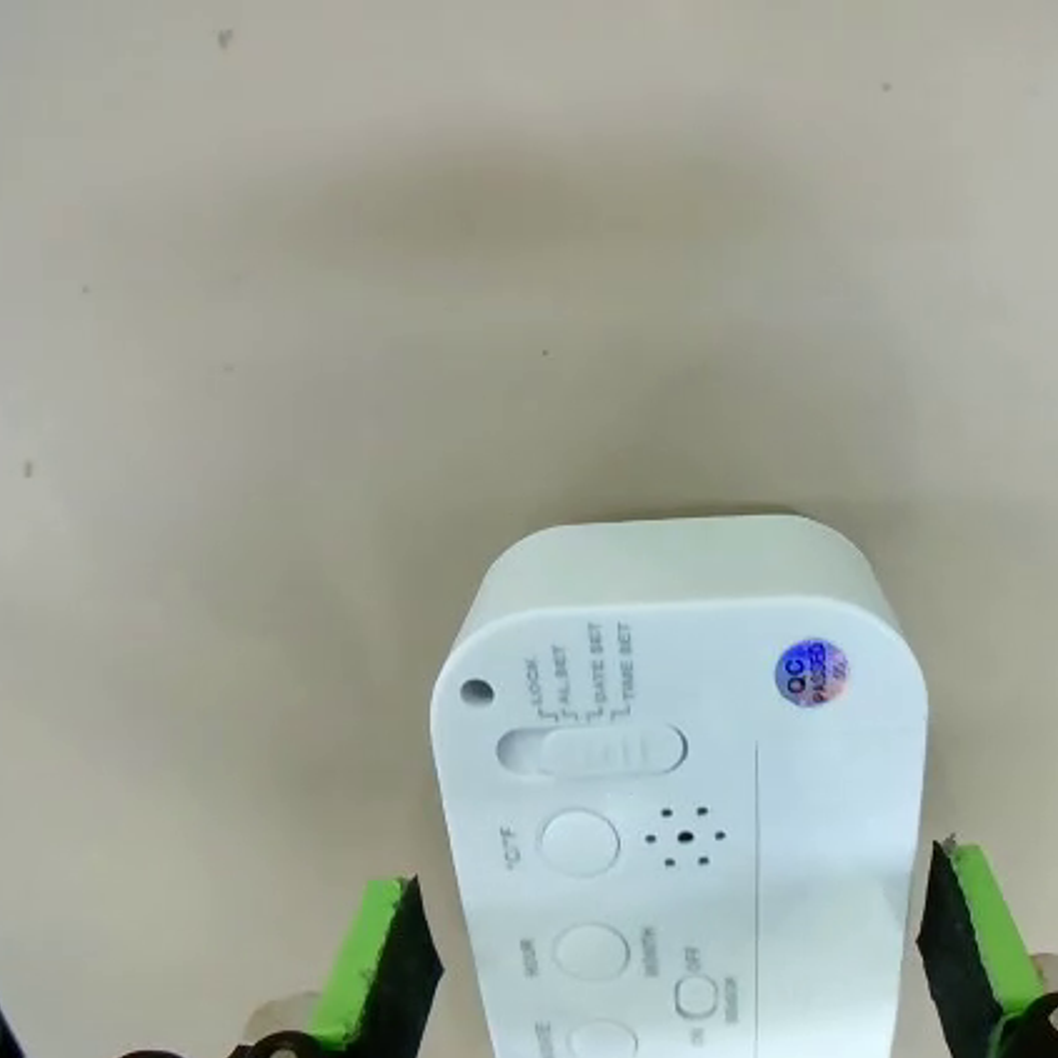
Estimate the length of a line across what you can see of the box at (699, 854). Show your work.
Actual span ≈ 6.9 cm
Endpoints: (457, 862), (915, 847)
Span in pixels = √((915 - 457)² + (862 - 847)²) = 458 px
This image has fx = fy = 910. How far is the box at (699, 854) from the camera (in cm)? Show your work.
Depth = focal length × actual span / span in pixels = 910 × 6.9 / 458 = 13.7 cm
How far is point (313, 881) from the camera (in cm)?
19.3
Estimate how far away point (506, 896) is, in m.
0.134
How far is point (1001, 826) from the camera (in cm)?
17.6
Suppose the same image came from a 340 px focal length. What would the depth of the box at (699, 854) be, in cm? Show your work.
Depth = focal length × actual span / span in pixels = 340 × 6.9 / 458 = 5.1 cm
